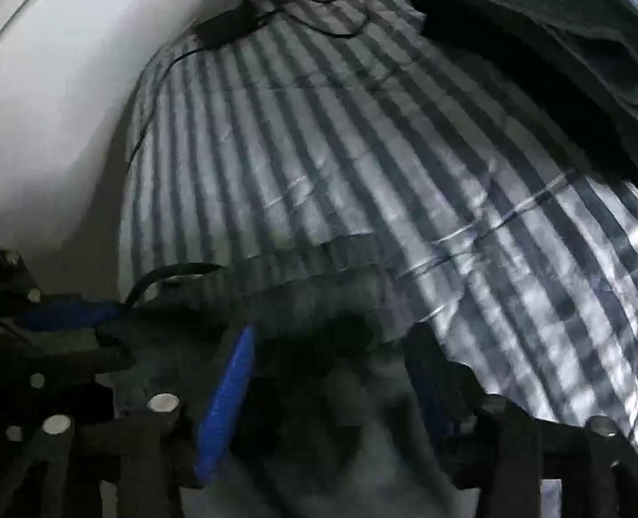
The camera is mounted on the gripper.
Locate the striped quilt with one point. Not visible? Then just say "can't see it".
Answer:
(540, 250)
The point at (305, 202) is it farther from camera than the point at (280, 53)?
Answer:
Nope.
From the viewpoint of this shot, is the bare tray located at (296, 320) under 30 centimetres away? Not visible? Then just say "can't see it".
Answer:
can't see it
